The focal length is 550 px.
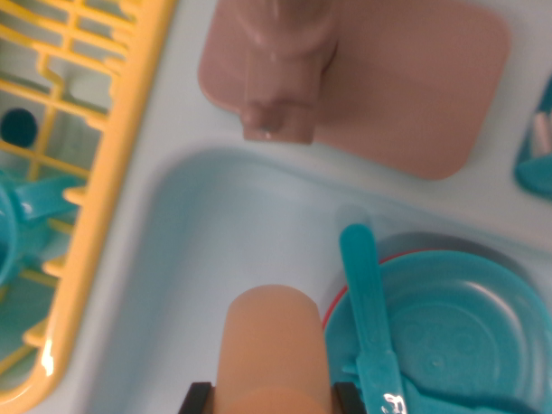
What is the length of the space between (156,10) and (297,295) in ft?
0.32

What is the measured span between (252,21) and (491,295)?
0.17 m

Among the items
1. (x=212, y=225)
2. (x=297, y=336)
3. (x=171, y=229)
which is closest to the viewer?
(x=297, y=336)

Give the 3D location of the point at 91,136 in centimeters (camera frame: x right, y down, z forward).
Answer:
(-8.1, -3.1, 24.5)

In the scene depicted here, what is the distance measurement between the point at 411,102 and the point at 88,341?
13.1 cm

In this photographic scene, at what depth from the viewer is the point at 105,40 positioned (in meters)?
0.22

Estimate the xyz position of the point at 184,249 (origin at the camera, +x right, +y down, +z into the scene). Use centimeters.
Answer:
(-4.0, 1.8, 24.0)

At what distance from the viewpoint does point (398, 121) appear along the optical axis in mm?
163

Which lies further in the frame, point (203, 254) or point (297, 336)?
point (203, 254)

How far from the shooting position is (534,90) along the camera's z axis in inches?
6.86

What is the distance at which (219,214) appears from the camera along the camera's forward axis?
243 mm

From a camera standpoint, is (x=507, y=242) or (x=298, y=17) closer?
(x=298, y=17)

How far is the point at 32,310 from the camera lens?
24.3 centimetres

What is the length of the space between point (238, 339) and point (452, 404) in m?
0.13

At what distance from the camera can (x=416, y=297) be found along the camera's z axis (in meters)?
0.24

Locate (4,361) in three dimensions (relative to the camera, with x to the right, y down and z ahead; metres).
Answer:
(-0.100, 0.057, 0.203)

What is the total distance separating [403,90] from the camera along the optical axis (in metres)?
0.16

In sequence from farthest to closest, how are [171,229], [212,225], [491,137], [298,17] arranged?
1. [212,225]
2. [171,229]
3. [491,137]
4. [298,17]

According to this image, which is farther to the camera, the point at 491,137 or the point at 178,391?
the point at 178,391

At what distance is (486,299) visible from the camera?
233mm

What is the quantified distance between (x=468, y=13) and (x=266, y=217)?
0.390 ft

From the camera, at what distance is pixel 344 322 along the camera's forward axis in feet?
0.78
